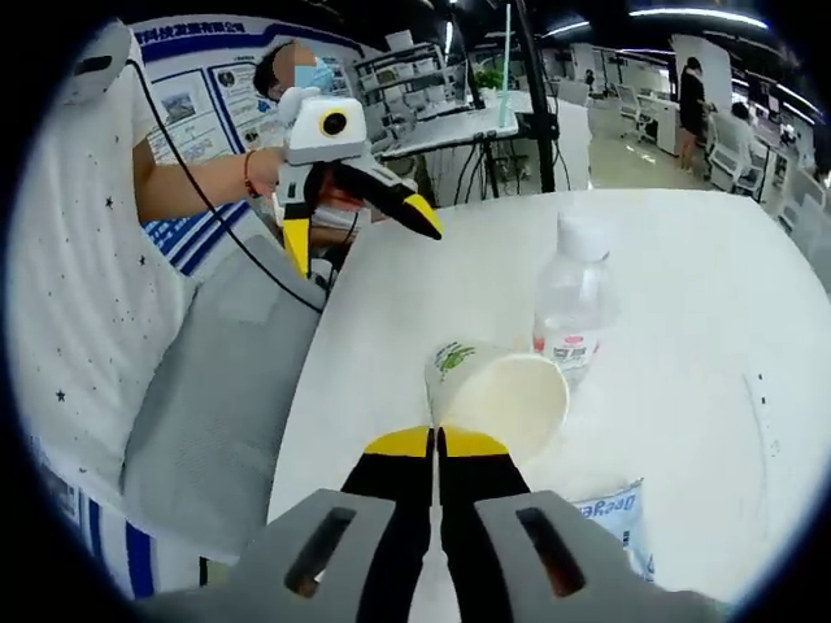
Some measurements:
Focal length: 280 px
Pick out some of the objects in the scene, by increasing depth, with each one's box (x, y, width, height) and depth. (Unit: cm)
white paper cup: [425, 340, 144, 125], 11.4 cm
clear plastic bottle: [532, 212, 86, 179], 14.6 cm

